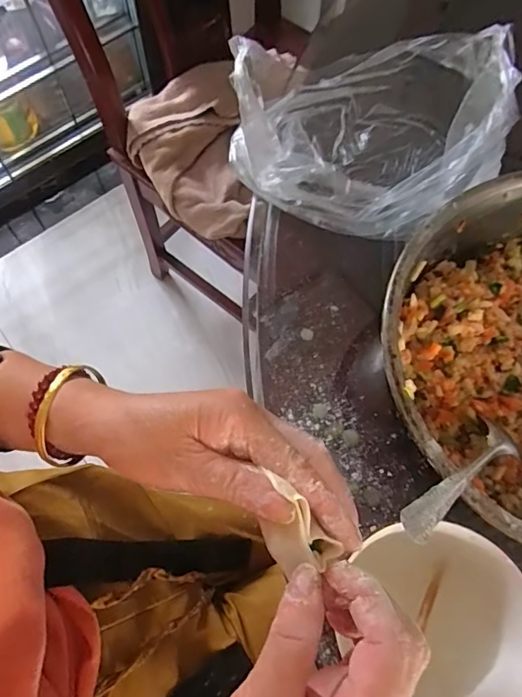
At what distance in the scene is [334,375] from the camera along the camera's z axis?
0.36 meters

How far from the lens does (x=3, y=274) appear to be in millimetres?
1303

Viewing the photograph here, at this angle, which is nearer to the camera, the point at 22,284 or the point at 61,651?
the point at 61,651

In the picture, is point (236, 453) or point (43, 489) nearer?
point (236, 453)

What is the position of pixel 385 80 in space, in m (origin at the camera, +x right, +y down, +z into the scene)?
(0.107, -0.232, 0.449)

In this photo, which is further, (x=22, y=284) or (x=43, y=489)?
(x=22, y=284)

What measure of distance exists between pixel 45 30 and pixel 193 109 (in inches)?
30.25

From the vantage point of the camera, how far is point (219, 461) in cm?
21.0

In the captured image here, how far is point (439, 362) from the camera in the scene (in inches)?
12.34

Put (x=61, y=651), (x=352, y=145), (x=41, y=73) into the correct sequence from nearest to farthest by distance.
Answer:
(x=61, y=651) < (x=352, y=145) < (x=41, y=73)

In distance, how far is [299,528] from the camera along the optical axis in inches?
7.75

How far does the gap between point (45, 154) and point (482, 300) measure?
1352mm

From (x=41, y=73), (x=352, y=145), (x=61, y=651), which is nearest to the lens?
(x=61, y=651)

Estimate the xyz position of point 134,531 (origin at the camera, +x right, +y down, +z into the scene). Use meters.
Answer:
(-0.111, 0.160, 0.397)

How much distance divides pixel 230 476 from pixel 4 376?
15.7 centimetres

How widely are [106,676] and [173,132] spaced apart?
2.475 feet

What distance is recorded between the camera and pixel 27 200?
136.2 cm

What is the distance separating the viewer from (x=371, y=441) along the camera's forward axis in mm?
346

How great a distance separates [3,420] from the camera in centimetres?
26.8

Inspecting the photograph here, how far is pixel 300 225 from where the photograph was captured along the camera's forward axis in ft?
1.36

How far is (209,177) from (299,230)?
1.386 ft

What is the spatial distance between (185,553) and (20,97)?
1.37 meters

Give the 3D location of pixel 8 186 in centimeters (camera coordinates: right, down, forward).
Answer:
(-70.0, -44.3, 131.0)
